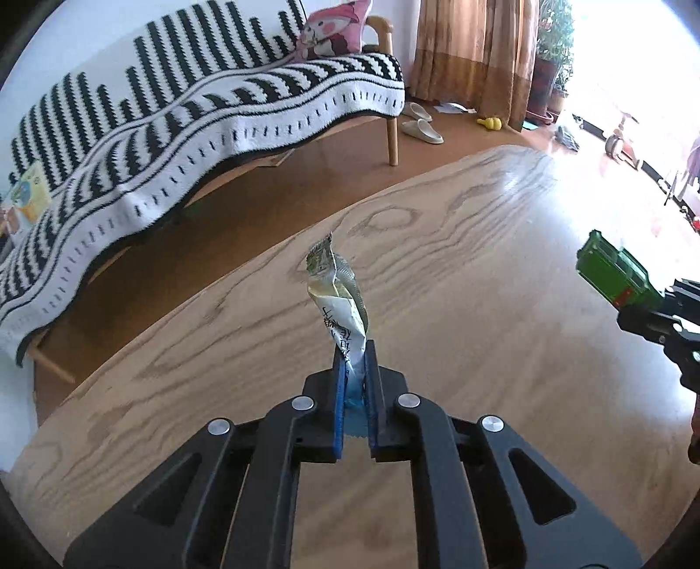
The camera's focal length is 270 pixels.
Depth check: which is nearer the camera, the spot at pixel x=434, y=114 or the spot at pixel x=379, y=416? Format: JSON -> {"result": "spot at pixel x=379, y=416"}
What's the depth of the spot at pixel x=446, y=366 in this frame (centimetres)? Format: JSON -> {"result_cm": 14.8}
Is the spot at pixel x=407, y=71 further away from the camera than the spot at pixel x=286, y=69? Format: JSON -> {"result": true}
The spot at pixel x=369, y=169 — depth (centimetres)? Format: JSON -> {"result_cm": 107.4}
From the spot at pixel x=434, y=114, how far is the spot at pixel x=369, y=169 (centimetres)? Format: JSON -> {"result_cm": 89.6}
